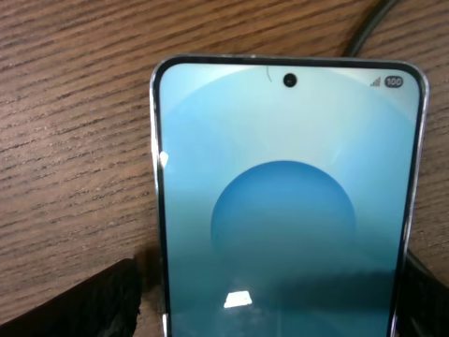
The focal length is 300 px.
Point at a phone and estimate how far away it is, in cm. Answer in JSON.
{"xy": [286, 134], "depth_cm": 7.9}
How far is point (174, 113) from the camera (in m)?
0.078
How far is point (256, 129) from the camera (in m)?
0.078
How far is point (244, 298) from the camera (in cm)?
8.7
